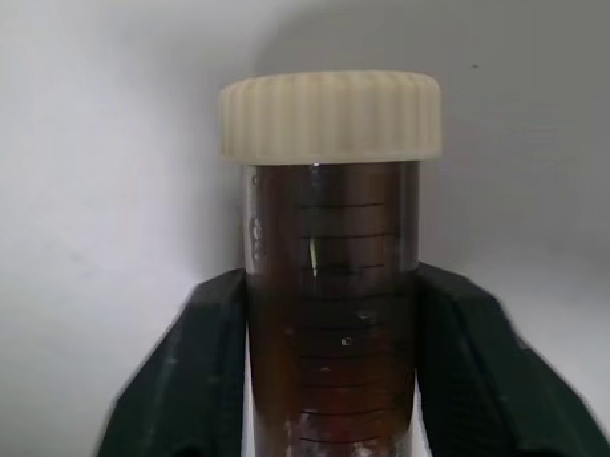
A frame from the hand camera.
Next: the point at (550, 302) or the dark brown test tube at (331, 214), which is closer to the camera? The dark brown test tube at (331, 214)
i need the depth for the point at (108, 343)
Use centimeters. 10.2 cm
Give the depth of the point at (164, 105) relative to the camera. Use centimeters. 9.4 cm
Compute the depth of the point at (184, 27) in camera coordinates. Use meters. 0.092 m
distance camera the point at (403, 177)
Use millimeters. 79 mm
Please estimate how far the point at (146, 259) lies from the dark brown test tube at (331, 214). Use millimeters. 43 mm
